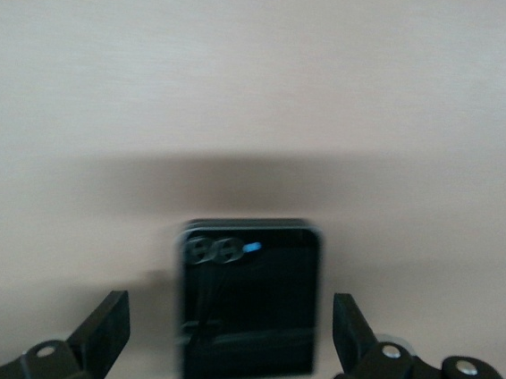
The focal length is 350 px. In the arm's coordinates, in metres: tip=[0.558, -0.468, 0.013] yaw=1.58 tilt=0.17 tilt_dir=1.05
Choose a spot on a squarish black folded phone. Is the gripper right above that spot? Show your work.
Squarish black folded phone: pixel (249, 297)
Spot straight below the gripper: (232, 300)
Error right in the picture ≈ 0.008 m
Error up in the picture ≈ 0.001 m
Picture right, in the arm's axes = (cos(yaw), sin(yaw)) = (cos(1.58), sin(1.58)) = (-0.009, 1.000)
Picture up, in the arm's axes = (-sin(yaw), cos(yaw)) = (-1.000, -0.009)
Move = error right · picture right + error up · picture up = 0.008 · (-0.009, 1.000) + 0.001 · (-1.000, -0.009) = (-0.001, 0.008) m
Target = tip + move = (0.558, -0.468) + (-0.001, 0.008) = (0.557, -0.460) m
Distance to move = √((-0.001)² + 0.008²) = 0.008 m
Lined up (within 0.02 m)? 0.008 < 0.02, so yes
